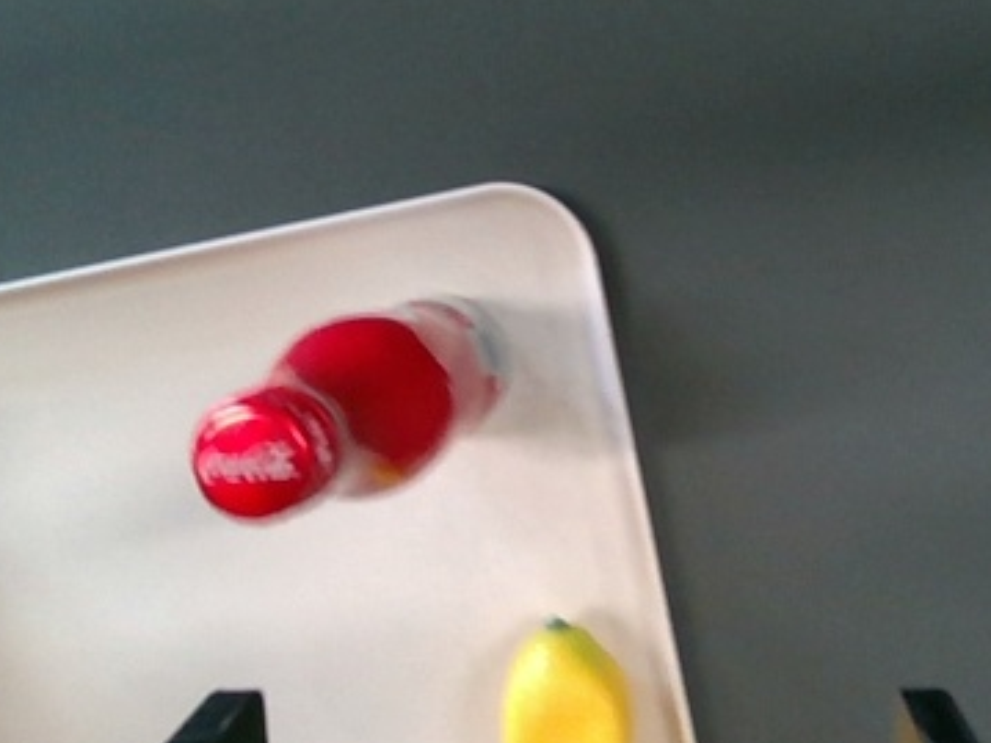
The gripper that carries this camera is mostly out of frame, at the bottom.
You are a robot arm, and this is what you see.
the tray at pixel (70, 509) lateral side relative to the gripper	left
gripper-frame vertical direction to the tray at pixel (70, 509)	down
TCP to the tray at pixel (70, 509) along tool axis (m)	0.241
